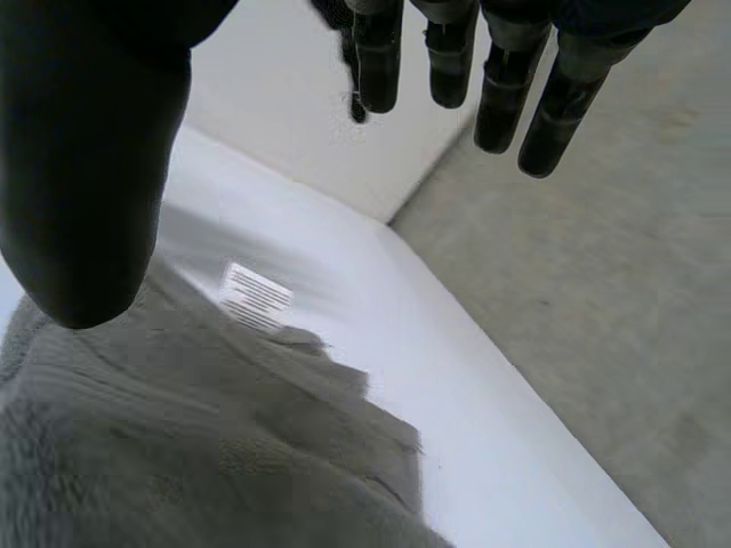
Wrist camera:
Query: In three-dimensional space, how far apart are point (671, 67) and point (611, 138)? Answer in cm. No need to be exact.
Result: 12 cm
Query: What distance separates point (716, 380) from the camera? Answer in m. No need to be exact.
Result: 0.51 m
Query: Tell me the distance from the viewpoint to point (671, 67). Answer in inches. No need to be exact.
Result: 25 in
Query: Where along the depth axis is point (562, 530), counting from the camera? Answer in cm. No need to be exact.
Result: 38 cm
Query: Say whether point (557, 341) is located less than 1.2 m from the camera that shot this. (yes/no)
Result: yes
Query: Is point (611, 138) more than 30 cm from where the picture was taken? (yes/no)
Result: yes
